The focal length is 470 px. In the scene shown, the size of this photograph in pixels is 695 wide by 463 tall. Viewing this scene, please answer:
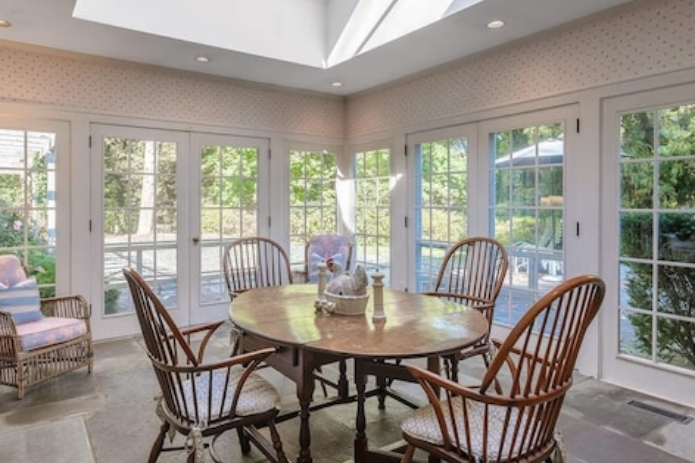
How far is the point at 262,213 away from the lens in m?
5.01

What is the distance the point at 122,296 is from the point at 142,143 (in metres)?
1.42

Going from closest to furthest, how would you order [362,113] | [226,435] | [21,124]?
[226,435]
[21,124]
[362,113]

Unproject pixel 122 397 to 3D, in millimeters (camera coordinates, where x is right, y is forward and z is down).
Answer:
(-1423, 2980, 1047)

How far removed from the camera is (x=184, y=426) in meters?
1.77

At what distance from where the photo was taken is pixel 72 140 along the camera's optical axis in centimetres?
387

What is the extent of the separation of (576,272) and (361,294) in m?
2.00

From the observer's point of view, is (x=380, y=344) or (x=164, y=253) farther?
(x=164, y=253)

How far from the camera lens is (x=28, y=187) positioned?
12.2 ft

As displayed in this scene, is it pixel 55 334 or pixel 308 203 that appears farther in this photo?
pixel 308 203

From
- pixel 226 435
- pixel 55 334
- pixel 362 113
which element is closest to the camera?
pixel 226 435

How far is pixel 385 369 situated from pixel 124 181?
131 inches

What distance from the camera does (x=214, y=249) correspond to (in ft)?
15.5

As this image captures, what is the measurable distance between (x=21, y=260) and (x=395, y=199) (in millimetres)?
3428

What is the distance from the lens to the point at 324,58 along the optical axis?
4241mm

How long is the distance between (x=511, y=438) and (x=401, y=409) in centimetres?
132

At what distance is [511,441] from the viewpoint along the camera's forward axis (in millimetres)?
1562

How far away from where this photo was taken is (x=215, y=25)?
362 centimetres

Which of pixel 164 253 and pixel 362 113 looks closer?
pixel 164 253

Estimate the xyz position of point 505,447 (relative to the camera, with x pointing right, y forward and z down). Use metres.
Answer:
(0.51, 1.57, 0.69)

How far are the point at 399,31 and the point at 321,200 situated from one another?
2406 millimetres

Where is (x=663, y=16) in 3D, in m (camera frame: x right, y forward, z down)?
(1.96, 2.92, -1.34)

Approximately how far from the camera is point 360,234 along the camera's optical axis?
5.55 meters
